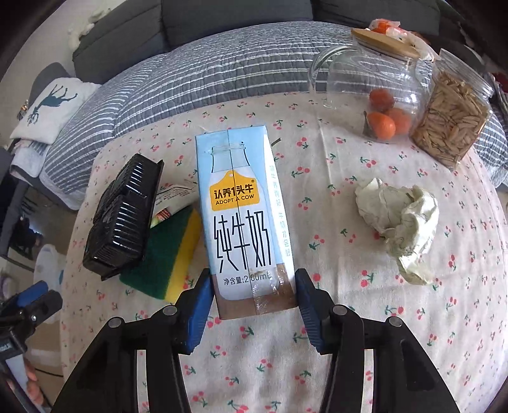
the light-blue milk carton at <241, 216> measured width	4.6 cm
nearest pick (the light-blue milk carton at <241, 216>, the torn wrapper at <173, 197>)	The light-blue milk carton
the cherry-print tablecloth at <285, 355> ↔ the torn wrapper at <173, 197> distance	16.2 cm
